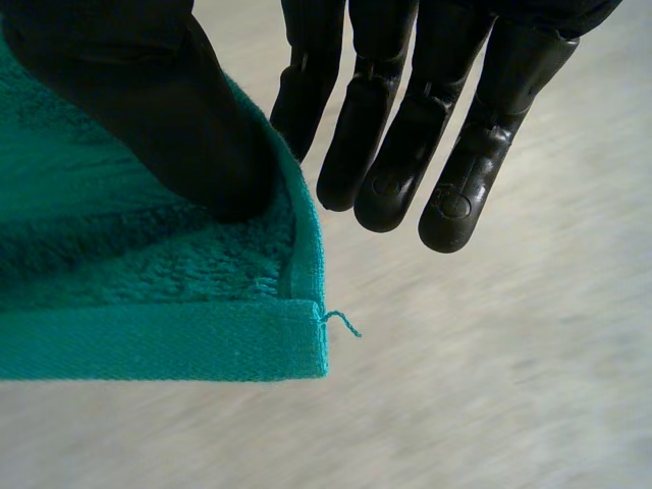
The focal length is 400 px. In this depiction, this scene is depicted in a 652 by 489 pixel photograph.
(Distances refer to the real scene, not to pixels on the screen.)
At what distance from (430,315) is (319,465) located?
25.3cm

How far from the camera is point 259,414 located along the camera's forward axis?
1.650 feet

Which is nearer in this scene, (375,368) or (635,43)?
(375,368)

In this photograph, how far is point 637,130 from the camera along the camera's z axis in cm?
75.3

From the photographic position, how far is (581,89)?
2.437 ft

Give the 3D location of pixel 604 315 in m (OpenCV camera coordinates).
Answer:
(0.466, 0.123, 0.657)

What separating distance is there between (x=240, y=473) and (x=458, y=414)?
30.4 cm

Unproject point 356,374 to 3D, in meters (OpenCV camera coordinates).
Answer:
(0.045, 0.181, 0.544)

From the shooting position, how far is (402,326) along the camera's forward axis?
575 mm

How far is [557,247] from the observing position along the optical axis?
0.66 meters

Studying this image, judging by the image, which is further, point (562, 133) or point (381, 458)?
point (562, 133)

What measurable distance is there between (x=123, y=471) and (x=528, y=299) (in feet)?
1.98

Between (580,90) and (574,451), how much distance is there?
24.56 inches

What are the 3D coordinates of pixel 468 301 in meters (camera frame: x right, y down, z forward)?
(0.219, 0.090, 0.604)

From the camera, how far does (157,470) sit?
0.46 meters

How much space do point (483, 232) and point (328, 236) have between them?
0.26 meters

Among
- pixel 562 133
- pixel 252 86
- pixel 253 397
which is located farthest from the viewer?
pixel 562 133

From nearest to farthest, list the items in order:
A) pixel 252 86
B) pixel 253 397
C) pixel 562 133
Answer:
pixel 253 397
pixel 252 86
pixel 562 133

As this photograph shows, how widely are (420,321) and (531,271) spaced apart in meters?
0.21

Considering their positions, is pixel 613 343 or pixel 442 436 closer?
pixel 442 436

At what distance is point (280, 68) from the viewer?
0.61 metres

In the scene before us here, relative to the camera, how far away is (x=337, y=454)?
1.690 ft

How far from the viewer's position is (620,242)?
0.69 m
